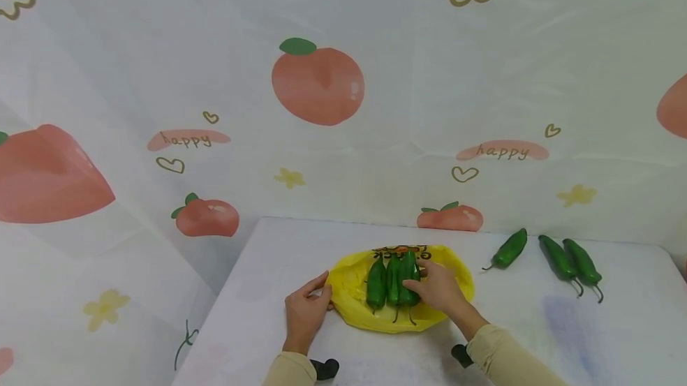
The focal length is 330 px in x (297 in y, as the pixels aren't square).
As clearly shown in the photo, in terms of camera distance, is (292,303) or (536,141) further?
(292,303)

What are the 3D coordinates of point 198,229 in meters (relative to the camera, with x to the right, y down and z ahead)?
(-0.347, 0.097, 0.833)

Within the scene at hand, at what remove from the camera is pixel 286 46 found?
49.5cm

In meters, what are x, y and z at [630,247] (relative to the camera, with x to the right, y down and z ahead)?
(0.661, 0.140, 0.685)

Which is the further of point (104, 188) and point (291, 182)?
point (291, 182)

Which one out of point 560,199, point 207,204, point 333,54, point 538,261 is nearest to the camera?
point 333,54

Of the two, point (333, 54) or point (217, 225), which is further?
point (217, 225)

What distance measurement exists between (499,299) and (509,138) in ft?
1.213

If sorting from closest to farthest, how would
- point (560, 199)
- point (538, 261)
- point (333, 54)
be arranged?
point (333, 54) → point (560, 199) → point (538, 261)

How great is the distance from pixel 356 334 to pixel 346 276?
13.3 centimetres

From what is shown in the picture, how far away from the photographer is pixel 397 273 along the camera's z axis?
0.683 meters

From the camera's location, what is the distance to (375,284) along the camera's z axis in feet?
2.245

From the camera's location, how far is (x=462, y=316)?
0.492m

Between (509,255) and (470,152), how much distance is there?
29.1cm

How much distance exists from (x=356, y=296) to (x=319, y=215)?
265mm

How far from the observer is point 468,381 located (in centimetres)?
55.0

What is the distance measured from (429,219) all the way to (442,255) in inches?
4.15

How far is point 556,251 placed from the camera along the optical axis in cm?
66.4

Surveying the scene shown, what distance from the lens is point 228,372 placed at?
2.042 feet

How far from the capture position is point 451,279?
1.839 ft

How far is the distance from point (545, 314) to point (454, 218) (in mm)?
282

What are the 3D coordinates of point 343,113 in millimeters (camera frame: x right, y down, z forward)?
(1, -157, 578)

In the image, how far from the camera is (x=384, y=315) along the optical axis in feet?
2.124
